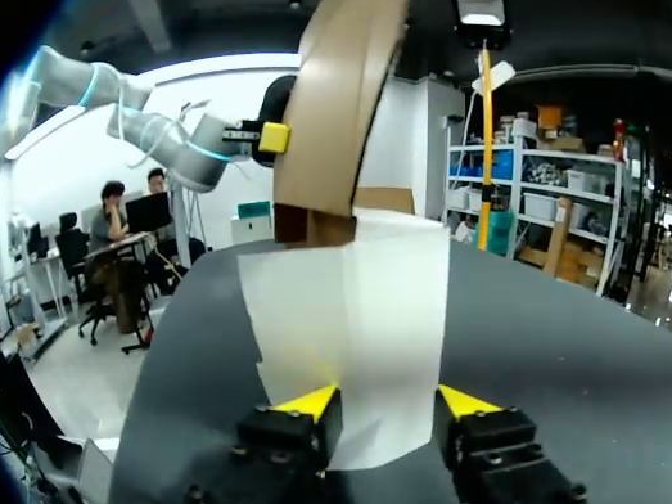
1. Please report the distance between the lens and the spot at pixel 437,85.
3.12 m from the camera.
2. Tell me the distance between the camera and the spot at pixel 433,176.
Around 3.46 m.
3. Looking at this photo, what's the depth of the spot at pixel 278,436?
That's 0.07 m.
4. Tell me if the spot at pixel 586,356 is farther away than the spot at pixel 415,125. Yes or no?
No
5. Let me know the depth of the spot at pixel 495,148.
Its depth is about 2.52 m.
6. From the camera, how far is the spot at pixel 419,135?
It's roughly 3.41 m from the lens.
